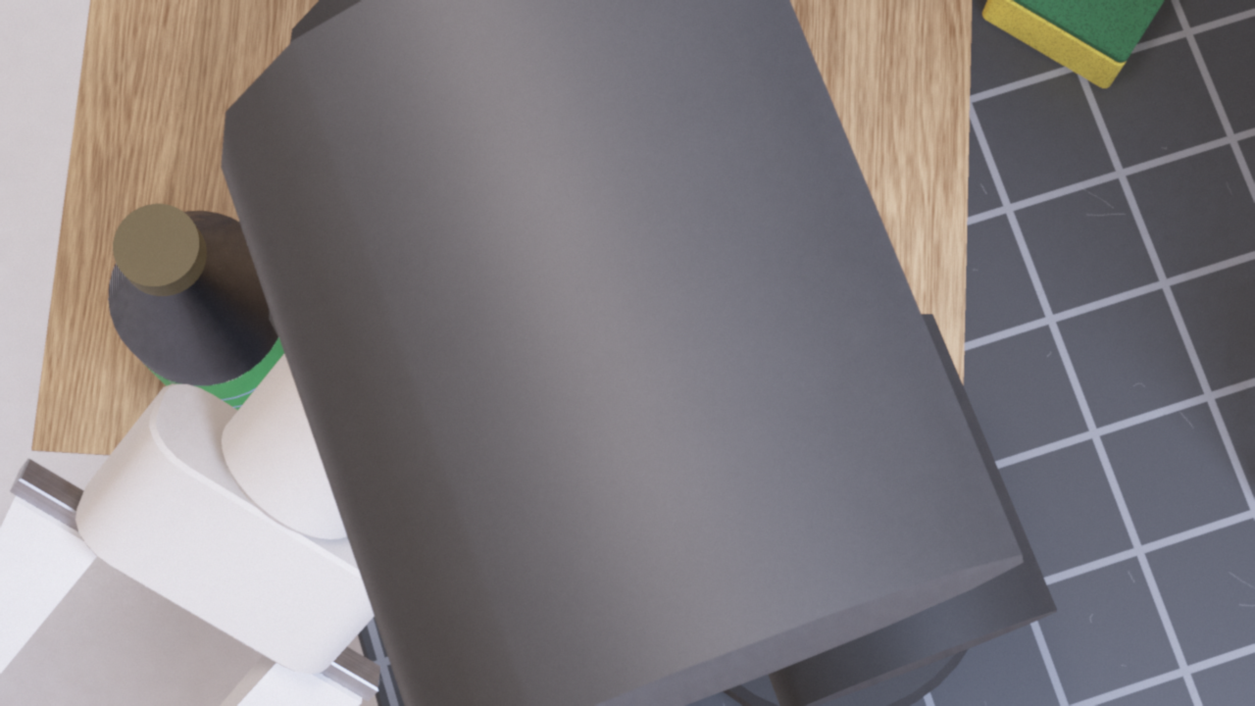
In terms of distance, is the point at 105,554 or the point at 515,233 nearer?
the point at 515,233

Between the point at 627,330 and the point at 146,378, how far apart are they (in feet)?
2.095

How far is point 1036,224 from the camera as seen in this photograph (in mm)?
915

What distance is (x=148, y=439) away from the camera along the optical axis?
0.567m

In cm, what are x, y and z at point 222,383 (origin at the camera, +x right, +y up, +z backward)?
(-15.5, -1.2, -77.1)

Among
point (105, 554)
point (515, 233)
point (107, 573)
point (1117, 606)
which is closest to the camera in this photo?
point (515, 233)

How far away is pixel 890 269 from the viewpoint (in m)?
0.323

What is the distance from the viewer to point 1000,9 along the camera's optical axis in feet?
3.013

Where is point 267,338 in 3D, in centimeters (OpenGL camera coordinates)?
(-13.6, 0.5, -76.1)

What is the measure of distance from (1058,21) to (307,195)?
2.104 feet

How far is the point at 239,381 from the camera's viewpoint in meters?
0.777

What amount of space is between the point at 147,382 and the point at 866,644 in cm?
37.9

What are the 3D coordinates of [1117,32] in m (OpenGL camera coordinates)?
(0.218, 0.143, -0.896)

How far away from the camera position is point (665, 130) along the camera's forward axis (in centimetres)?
30.3

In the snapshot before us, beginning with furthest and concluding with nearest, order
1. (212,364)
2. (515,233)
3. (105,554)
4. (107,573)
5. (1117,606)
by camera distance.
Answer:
1. (107,573)
2. (1117,606)
3. (212,364)
4. (105,554)
5. (515,233)

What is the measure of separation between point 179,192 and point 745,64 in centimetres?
64.1

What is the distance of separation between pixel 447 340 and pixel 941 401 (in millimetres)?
79

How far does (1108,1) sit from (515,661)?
68.0 cm

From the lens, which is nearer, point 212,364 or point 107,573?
point 212,364

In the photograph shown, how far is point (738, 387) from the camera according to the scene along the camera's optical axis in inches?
11.50

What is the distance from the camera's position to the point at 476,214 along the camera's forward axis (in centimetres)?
30.0

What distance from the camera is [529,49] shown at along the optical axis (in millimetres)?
304

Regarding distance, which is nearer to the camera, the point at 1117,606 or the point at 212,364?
the point at 212,364
